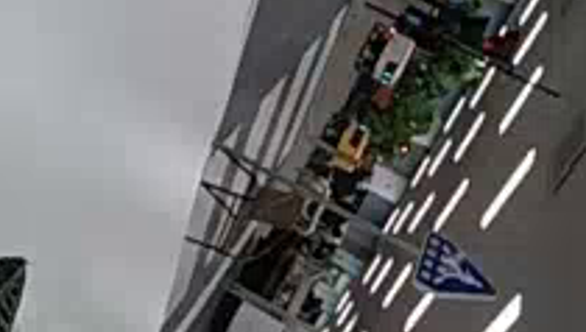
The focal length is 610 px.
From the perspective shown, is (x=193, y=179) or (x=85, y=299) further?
(x=193, y=179)

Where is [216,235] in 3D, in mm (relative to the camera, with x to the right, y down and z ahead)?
(-692, 611, 5492)

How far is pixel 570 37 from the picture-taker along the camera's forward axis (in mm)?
7539

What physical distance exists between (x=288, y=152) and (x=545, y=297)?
10.624ft

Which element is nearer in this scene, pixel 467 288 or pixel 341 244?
pixel 467 288

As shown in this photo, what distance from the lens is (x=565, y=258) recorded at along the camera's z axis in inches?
196.71

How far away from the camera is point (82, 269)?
522mm

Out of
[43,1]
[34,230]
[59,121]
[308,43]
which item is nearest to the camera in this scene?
[43,1]

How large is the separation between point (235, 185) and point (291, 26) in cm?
140.5

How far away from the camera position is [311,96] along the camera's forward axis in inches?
267.77

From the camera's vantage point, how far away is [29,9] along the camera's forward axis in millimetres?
271

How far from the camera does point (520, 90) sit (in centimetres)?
843.1

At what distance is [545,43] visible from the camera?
8473 mm

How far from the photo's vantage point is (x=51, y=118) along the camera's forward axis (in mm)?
342

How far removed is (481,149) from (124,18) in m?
8.936

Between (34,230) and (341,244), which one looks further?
(341,244)

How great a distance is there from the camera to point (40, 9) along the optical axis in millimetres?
279

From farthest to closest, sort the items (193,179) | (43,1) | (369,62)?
(369,62) → (193,179) → (43,1)

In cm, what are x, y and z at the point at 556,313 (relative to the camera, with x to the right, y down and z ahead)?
(194.6, 108.1, 467.7)

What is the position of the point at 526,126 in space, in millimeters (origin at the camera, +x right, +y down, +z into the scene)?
(2896, -502, 7619)

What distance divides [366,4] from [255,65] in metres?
3.547

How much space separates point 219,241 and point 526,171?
139.75 inches

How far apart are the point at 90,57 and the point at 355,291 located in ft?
33.335
